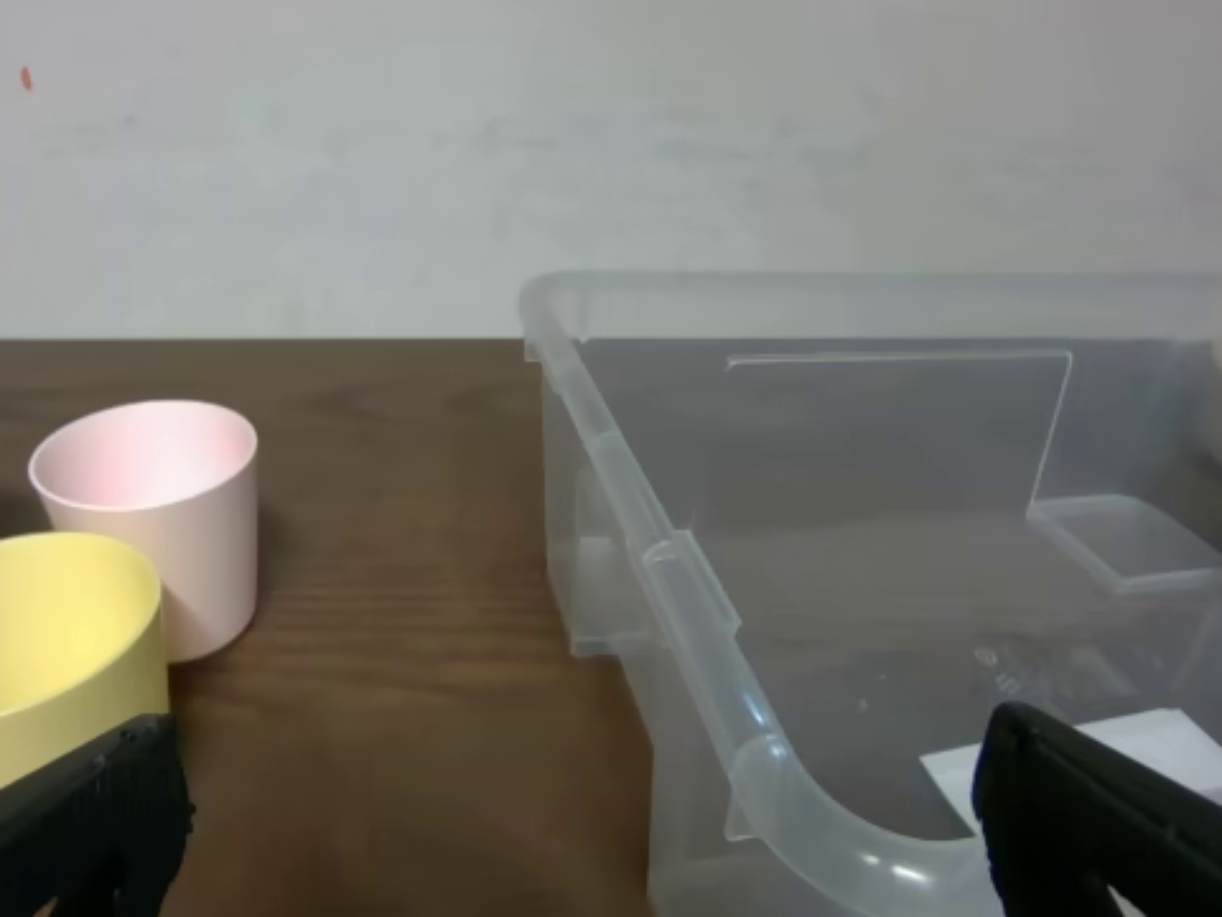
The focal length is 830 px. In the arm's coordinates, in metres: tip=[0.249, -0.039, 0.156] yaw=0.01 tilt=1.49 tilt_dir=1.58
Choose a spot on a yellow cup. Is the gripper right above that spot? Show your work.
Yellow cup: at (3, 666)
Going straight down, the gripper lands: below the picture
Gap right in the picture ≈ -0.168 m
Gap up in the picture ≈ 0.127 m
Picture right, in the arm's axes = (cos(yaw), sin(yaw)) = (cos(0.01), sin(0.01)) = (1.000, 0.010)
Picture up, in the arm's axes = (-sin(yaw), cos(yaw)) = (-0.010, 1.000)
Move = gap right * picture right + gap up * picture up = -0.168 * (1.000, 0.010) + 0.127 * (-0.010, 1.000) = (-0.169, 0.125) m
Target = tip + move = (0.249, -0.039) + (-0.169, 0.125) = (0.080, 0.086) m
Length of the move = sqrt((-0.169)^2 + 0.125^2) = 0.210 m
Lined up (within 0.02 m)? 0.210 >= 0.02, so no
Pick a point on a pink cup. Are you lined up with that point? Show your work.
Pink cup: at (148, 513)
Going straight down, the gripper lands: below the picture
Gap right in the picture ≈ -0.132 m
Gap up in the picture ≈ 0.164 m
Picture right, in the arm's axes = (cos(yaw), sin(yaw)) = (cos(0.01), sin(0.01)) = (1.000, 0.010)
Picture up, in the arm's axes = (-sin(yaw), cos(yaw)) = (-0.010, 1.000)
Move = gap right * picture right + gap up * picture up = -0.132 * (1.000, 0.010) + 0.164 * (-0.010, 1.000) = (-0.134, 0.163) m
Target = tip + move = (0.249, -0.039) + (-0.134, 0.163) = (0.115, 0.124) m
Length of the move = sqrt((-0.134)^2 + 0.163^2) = 0.211 m
Lined up (within 0.02 m)? 0.211 >= 0.02, so no
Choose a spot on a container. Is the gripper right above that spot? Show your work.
Container: at (693, 640)
Going straight down, the gripper lands: below the picture
Gap right in the picture ≈ 0.031 m
Gap up in the picture ≈ 0.064 m
Picture right, in the arm's axes = (cos(yaw), sin(yaw)) = (cos(0.01), sin(0.01)) = (1.000, 0.010)
Picture up, in the arm's axes = (-sin(yaw), cos(yaw)) = (-0.010, 1.000)
Move = gap right * picture right + gap up * picture up = 0.031 * (1.000, 0.010) + 0.064 * (-0.010, 1.000) = (0.030, 0.064) m
Target = tip + move = (0.249, -0.039) + (0.030, 0.064) = (0.279, 0.025) m
Length of the move = sqrt(0.030^2 + 0.064^2) = 0.071 m
Lined up (within 0.02 m)? 0.071 >= 0.02, so no
